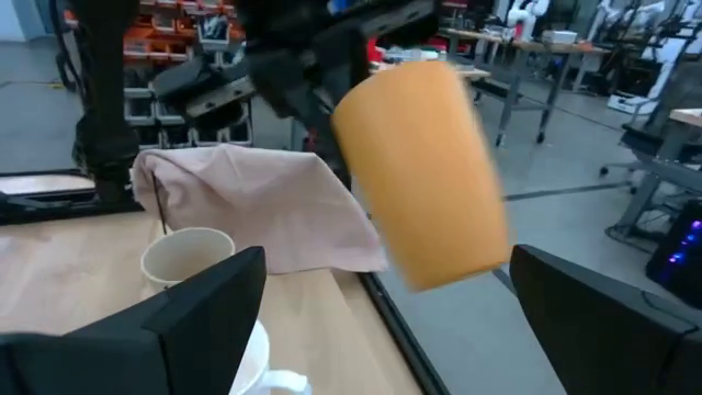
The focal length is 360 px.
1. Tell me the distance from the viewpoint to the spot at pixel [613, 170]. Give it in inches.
Approximately 124.6 in.
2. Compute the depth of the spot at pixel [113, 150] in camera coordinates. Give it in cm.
Approximately 57.8 cm.
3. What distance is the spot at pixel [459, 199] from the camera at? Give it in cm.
Approximately 16.0 cm.
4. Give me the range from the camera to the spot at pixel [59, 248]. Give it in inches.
Approximately 20.9 in.
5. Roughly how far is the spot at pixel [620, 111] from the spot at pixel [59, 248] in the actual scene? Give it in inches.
Approximately 237.5 in.
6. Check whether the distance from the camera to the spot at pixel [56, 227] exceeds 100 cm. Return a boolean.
False
